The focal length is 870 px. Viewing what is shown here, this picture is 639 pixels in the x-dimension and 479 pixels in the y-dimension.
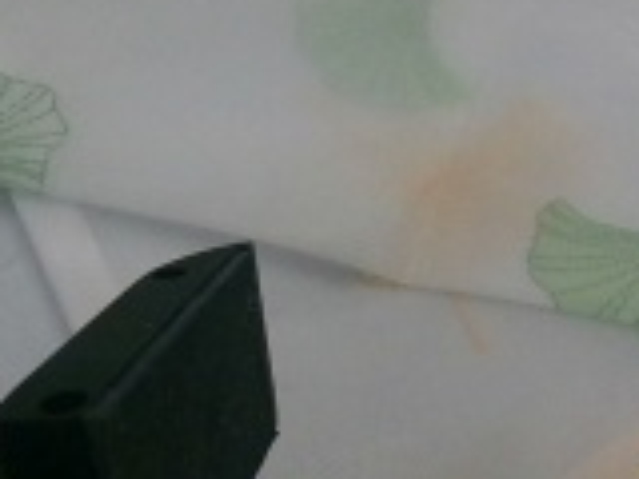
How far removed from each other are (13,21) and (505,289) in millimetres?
135

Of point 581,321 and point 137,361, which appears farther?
point 581,321

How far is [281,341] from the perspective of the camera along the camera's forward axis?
16.0 cm

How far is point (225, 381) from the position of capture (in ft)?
0.314

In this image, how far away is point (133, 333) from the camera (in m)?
0.087

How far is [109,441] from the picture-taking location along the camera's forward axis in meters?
0.074

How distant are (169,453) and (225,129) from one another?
0.392ft

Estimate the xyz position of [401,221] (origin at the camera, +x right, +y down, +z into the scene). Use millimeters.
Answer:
(16, -3, 172)

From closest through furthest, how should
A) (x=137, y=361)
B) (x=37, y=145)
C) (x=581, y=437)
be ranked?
(x=137, y=361), (x=581, y=437), (x=37, y=145)

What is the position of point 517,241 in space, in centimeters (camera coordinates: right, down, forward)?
(3.8, 0.0, 16.4)

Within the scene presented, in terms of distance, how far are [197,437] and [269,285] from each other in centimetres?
8.0

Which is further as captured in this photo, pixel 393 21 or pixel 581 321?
pixel 393 21

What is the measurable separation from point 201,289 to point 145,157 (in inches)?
4.12

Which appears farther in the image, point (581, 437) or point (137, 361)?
point (581, 437)

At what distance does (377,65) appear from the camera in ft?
0.657

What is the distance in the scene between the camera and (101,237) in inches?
7.16

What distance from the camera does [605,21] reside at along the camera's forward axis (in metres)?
0.198

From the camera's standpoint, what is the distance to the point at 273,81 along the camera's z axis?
201 millimetres

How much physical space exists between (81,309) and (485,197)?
78 mm

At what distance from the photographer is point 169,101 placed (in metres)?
0.202

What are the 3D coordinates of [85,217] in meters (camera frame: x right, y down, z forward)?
(-0.044, -0.004, 0.186)

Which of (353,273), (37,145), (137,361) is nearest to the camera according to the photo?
(137,361)
